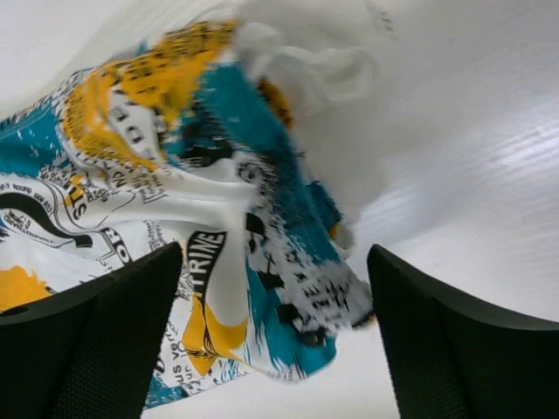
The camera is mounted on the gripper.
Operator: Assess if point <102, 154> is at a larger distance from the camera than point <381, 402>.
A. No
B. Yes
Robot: A.
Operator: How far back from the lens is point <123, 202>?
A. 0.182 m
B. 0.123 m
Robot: A.
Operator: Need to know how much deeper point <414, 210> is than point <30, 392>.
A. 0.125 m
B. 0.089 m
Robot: A.
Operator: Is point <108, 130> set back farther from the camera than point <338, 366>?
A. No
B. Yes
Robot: A.
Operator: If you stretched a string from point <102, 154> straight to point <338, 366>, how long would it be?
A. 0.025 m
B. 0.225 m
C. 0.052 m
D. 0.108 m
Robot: B.
